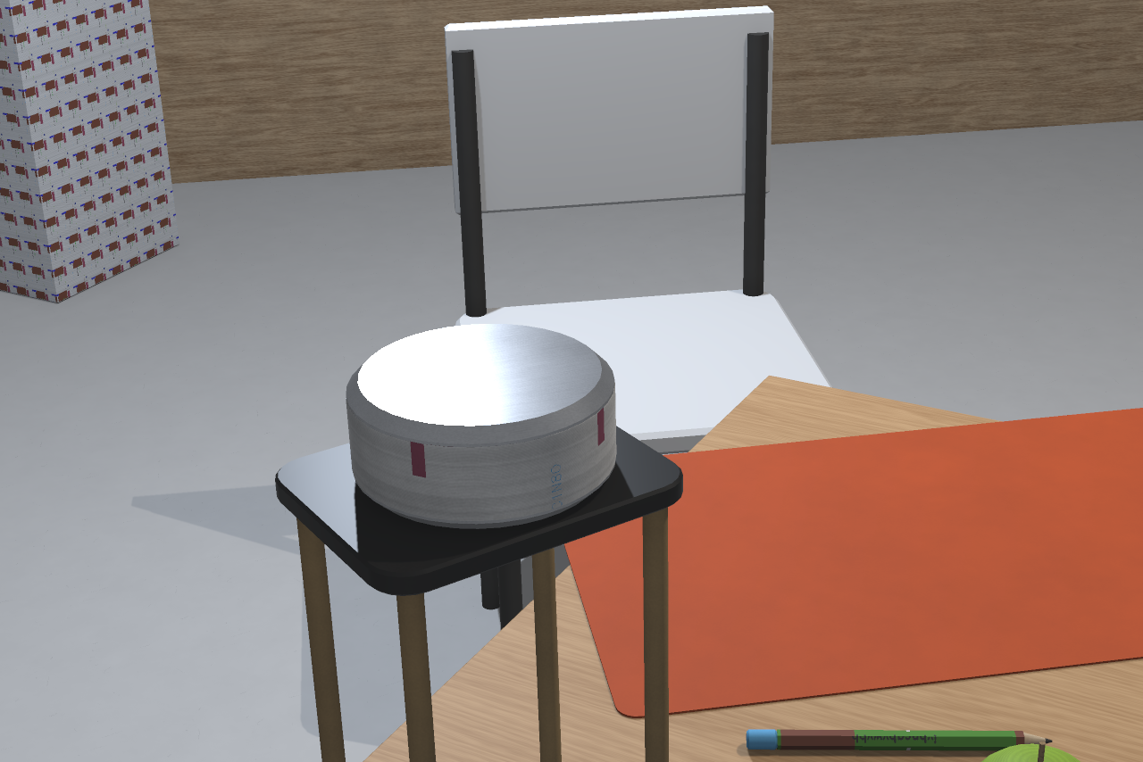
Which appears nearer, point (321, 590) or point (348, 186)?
point (321, 590)

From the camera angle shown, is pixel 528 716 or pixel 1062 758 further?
pixel 528 716

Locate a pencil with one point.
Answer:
(888, 740)

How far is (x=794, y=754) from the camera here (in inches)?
33.72

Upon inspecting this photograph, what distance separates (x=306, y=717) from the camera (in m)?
2.33

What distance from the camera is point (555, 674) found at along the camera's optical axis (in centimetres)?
66.7

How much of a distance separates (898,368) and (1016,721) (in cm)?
244.0

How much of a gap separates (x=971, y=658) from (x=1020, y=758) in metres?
0.17

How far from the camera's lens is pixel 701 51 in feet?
7.45

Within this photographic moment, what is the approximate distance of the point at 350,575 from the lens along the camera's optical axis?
2661mm

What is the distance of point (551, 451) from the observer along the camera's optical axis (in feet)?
1.74

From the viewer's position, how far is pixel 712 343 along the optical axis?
2.27 m

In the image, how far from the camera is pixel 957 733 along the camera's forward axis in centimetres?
85.4

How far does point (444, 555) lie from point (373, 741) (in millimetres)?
1820

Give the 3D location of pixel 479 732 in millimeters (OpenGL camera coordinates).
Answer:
(-45, -175, -879)

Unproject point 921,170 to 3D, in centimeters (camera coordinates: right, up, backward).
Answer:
(85.2, 51.2, -431.3)

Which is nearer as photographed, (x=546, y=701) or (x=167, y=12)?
(x=546, y=701)

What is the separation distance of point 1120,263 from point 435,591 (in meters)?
1.84
